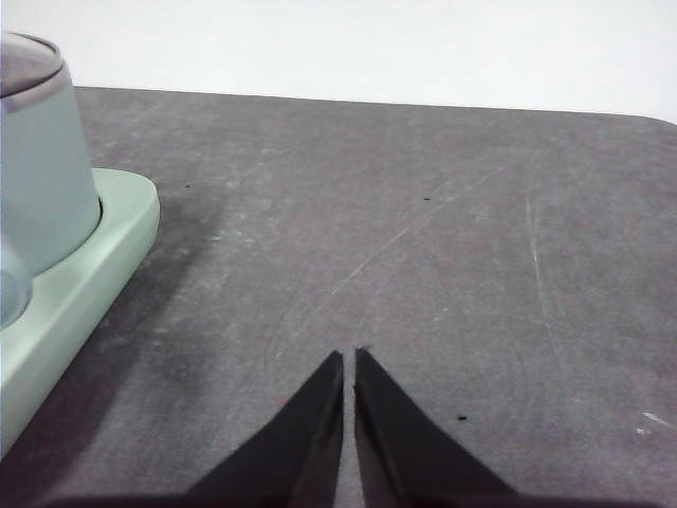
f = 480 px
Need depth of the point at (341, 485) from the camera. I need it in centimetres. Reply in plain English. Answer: The z-distance from the camera to the point at (341, 485) is 21 cm.
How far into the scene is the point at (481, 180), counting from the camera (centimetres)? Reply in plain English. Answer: Seen from the camera, the point at (481, 180) lies at a depth of 49 cm.
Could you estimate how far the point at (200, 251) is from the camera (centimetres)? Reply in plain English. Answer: The range from the camera to the point at (200, 251) is 36 cm.
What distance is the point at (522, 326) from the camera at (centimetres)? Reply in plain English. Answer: The photo places the point at (522, 326) at a depth of 31 cm.
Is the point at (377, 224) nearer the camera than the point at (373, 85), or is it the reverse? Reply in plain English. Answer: Of the point at (377, 224) and the point at (373, 85), the camera is closer to the point at (377, 224).
